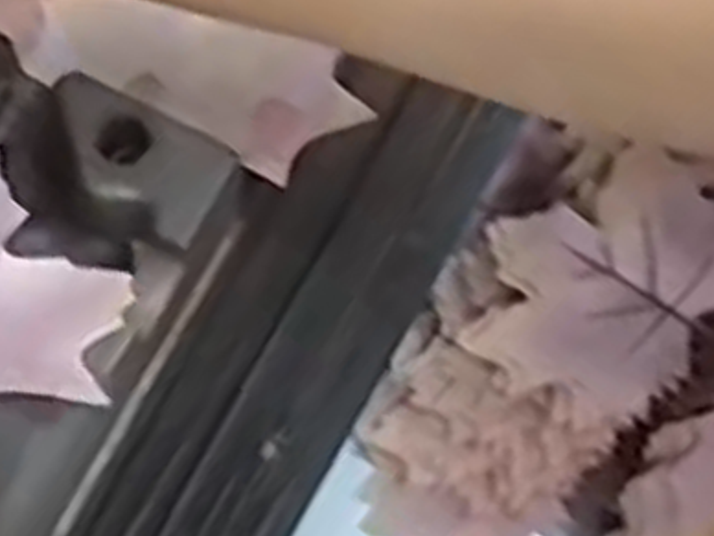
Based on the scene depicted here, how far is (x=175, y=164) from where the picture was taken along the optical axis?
12.23 inches

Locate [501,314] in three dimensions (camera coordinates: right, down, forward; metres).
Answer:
(0.045, 0.015, 0.451)

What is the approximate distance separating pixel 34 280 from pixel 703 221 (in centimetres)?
22.7

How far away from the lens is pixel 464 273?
473 millimetres

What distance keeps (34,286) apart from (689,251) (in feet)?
0.726

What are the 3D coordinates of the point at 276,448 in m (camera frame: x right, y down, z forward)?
(-0.024, 0.054, 0.420)

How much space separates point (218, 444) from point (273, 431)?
0.72 inches

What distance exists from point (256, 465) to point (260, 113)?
0.345 ft

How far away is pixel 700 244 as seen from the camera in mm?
439

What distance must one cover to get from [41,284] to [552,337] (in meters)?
0.194

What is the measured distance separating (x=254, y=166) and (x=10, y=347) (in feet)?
0.398

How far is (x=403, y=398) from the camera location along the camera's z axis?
1.538 ft

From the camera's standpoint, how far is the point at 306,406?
1.400ft

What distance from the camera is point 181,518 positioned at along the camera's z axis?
1.333 ft

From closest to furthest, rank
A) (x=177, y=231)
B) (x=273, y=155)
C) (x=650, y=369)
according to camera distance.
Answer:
(x=177, y=231) < (x=273, y=155) < (x=650, y=369)

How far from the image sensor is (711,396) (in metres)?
0.415

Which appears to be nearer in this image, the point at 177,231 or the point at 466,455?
the point at 177,231

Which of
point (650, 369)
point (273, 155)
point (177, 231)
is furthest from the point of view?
point (650, 369)

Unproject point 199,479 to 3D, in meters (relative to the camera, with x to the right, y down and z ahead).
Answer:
(-0.046, 0.062, 0.407)

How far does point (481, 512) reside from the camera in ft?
1.507

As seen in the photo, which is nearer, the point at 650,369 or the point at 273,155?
the point at 273,155

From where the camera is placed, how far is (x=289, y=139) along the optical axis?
1.276 ft

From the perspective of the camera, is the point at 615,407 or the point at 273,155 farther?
the point at 615,407
